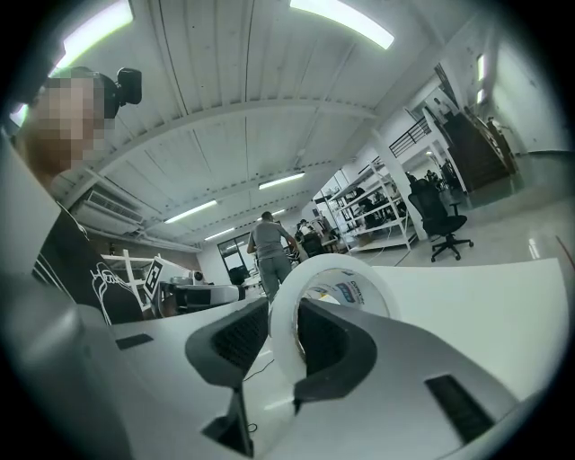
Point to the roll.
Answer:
[346, 274]

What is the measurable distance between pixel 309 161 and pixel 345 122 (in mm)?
842

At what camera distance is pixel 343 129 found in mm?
1596

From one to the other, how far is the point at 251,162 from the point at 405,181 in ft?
6.74

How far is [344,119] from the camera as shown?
1398 mm

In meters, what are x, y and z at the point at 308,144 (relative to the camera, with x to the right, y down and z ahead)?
(0.303, -1.186, 1.694)

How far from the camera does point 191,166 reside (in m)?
1.20

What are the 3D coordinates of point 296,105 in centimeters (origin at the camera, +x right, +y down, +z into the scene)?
(8.8, -108.6, 94.1)

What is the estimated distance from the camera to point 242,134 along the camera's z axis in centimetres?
113.6

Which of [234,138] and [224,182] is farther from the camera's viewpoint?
[224,182]

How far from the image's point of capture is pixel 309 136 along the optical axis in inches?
60.33

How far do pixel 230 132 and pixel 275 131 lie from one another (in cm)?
48.4

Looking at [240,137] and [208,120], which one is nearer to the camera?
[208,120]

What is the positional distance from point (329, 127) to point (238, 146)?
117.9 centimetres

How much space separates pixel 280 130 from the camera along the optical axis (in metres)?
1.29

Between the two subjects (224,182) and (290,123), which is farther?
(224,182)

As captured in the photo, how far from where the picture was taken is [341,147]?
2.05 metres

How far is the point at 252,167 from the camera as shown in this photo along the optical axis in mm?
1719
